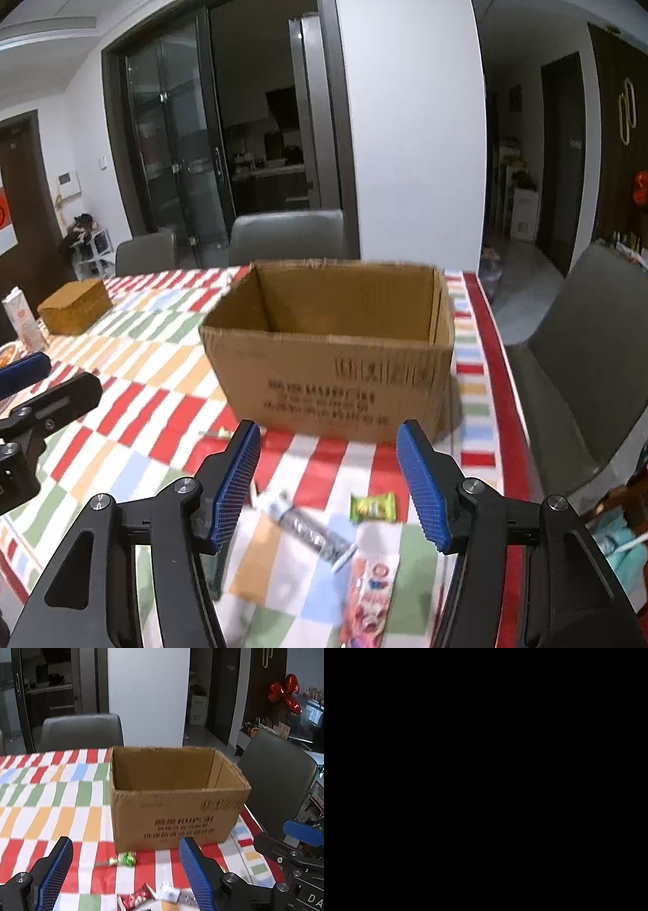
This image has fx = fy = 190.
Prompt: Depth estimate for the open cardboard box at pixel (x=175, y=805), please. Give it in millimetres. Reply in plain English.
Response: Close to 284 millimeters.

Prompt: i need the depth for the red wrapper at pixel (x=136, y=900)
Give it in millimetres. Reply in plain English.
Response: The depth is 247 millimeters.

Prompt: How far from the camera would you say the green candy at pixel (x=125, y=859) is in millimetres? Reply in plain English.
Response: The green candy at pixel (x=125, y=859) sits about 307 millimeters away.

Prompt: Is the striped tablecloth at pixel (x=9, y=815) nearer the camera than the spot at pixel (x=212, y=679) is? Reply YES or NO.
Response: YES

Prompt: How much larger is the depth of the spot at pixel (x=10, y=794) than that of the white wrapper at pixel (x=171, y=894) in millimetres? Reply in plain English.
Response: Roughly 158 millimeters farther from the camera.

